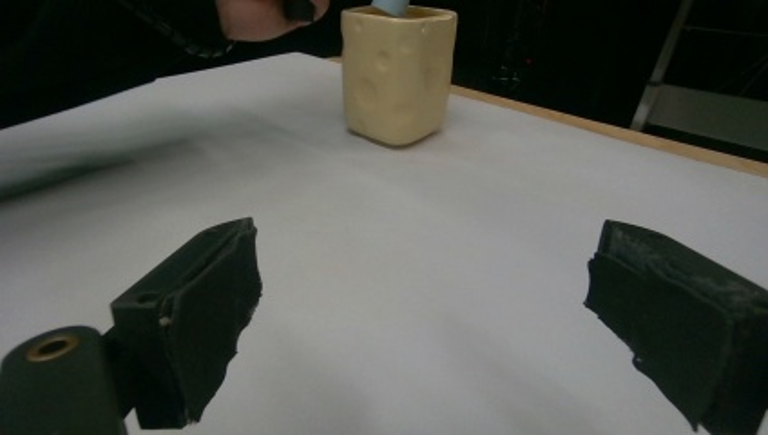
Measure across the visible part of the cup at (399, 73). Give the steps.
True size ≈ 9.9 cm
Opposite edges: (343, 73), (451, 73)
Size in pixels = 451 - 343 = 108 px
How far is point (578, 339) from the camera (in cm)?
19.2
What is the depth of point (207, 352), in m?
0.07
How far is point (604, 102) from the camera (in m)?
1.62
